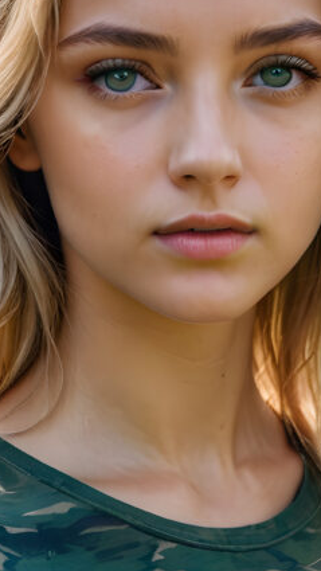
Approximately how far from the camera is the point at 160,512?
4.97 feet

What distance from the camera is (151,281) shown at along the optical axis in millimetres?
1474

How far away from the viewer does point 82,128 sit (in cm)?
148

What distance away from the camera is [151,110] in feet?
4.76

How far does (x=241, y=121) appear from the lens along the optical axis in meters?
1.46

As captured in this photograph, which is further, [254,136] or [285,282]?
[285,282]

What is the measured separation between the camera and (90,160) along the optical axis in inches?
57.8

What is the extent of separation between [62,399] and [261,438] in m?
0.31

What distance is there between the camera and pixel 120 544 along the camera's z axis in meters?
1.42

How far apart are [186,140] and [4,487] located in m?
0.41

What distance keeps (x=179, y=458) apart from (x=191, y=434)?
0.15 ft

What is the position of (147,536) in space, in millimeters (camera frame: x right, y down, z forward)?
(-14, 265, 1445)

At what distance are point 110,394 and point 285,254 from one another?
10.7 inches

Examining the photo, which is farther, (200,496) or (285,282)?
(285,282)

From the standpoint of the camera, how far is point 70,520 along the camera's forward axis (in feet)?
4.68

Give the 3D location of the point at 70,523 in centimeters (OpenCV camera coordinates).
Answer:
(-9, 25, 143)

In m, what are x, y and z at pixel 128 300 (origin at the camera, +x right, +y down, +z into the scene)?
(-0.04, 0.02, 1.60)

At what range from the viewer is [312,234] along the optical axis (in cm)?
158

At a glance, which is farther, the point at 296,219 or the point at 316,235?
the point at 316,235

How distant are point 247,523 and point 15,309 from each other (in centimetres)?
38

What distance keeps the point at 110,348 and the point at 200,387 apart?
13cm
